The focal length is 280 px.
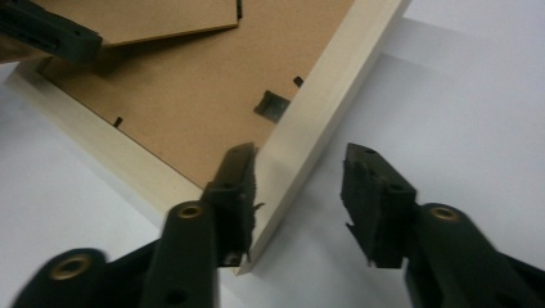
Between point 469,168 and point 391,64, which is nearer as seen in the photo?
point 469,168

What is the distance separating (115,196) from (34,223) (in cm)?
5.4

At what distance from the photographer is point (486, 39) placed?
0.197 m

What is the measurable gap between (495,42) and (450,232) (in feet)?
0.663

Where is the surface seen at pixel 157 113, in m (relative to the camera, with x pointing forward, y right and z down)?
(0.166, -0.068, -0.025)

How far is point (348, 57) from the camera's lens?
0.129m

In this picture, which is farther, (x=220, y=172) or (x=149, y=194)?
(x=149, y=194)

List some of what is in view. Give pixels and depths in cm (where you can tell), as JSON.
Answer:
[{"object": "metal hanger", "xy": [270, 107]}, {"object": "pale wooden rail", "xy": [321, 121], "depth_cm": 11.6}]

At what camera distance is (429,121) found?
0.171m

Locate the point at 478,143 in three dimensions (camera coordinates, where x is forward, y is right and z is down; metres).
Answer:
(0.159, 0.120, -0.007)

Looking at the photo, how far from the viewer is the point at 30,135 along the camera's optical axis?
218 mm

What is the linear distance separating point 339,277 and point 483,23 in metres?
0.212

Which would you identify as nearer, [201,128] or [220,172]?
[220,172]

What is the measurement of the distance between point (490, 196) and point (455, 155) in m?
0.027

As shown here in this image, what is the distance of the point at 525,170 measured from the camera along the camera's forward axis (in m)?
0.148

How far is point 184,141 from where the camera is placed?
0.152 metres

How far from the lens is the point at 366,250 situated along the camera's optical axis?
83mm

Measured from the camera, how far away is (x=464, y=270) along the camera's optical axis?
51 mm
